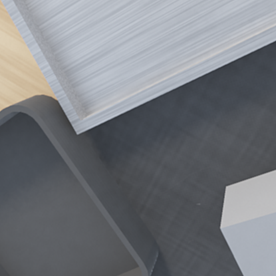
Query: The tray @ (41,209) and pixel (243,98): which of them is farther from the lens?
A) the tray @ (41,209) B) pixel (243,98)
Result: A)
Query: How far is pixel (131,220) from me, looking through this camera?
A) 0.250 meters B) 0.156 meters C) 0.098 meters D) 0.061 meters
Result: A)
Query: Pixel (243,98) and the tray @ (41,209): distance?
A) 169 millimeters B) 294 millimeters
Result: A)
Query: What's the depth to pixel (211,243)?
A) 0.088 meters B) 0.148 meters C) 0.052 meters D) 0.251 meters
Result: D)
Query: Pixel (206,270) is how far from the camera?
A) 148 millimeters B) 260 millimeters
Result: B)
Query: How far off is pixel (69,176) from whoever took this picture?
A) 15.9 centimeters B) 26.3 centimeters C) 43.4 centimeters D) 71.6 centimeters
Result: B)
